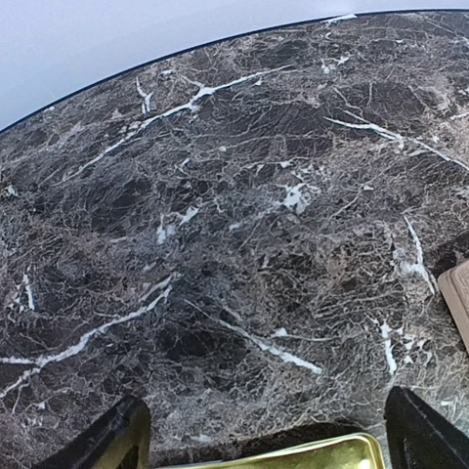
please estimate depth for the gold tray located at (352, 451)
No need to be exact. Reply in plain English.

From the lens, the gold tray is about 0.20 m away.

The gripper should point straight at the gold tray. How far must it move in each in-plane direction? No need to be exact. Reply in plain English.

The end effector points straight at the gold tray after shifting 0.06 m to the right and 0.14 m down.

